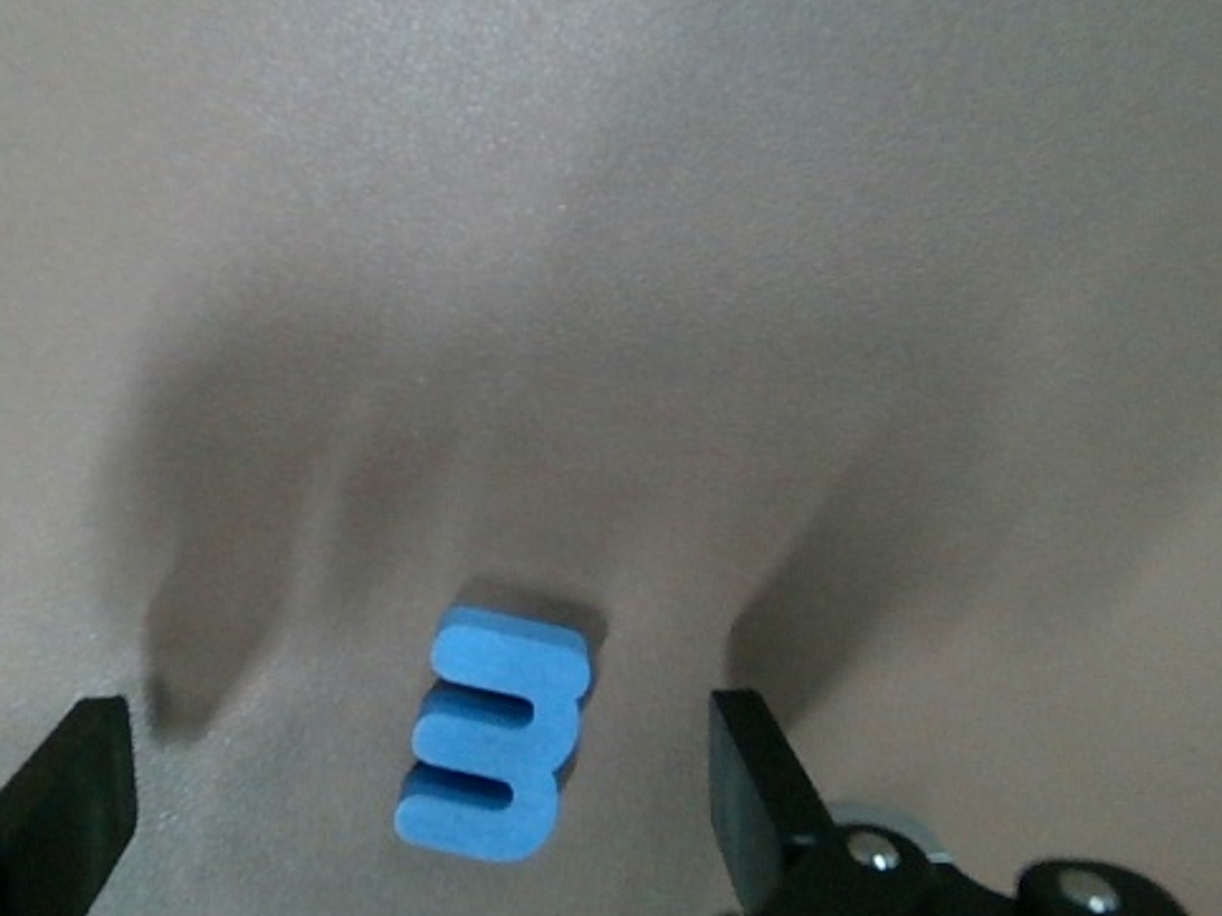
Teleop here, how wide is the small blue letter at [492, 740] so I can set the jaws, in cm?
2.3 centimetres
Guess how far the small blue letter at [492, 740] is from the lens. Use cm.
14.4 centimetres
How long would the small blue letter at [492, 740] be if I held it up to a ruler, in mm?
37 millimetres
